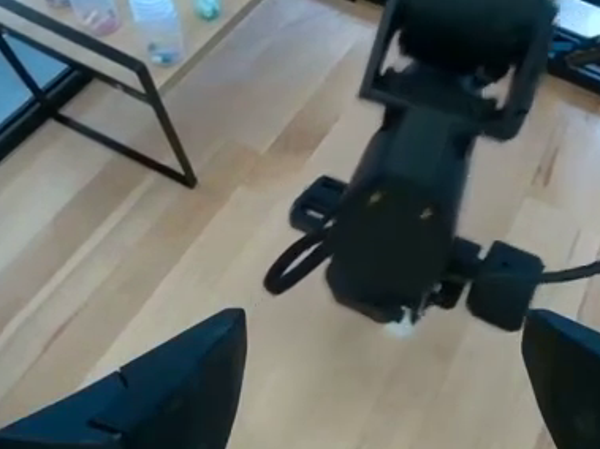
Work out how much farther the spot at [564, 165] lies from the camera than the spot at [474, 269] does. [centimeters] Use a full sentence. The difference in camera distance, the spot at [564, 165] minus the spot at [474, 269], is 25.8 cm.
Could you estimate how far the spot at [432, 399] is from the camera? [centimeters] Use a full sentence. The camera is separated from the spot at [432, 399] by 45.0 cm.
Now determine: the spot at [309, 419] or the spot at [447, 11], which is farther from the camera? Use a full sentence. Of the spot at [309, 419] and the spot at [447, 11], the one sitting further away is the spot at [309, 419].
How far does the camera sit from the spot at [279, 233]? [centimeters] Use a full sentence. The distance between the camera and the spot at [279, 233] comes out to 54.2 cm.
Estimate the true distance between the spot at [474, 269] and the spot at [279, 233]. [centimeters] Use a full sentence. From the spot at [474, 269] to the spot at [279, 233] it is 25.2 cm.
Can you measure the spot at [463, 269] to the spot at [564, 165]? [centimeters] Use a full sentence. The straight-line distance between the spot at [463, 269] and the spot at [564, 165] is 34.1 cm.
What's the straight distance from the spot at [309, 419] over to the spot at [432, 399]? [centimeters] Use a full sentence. As the crow flies, the spot at [309, 419] to the spot at [432, 399] is 11.3 cm.
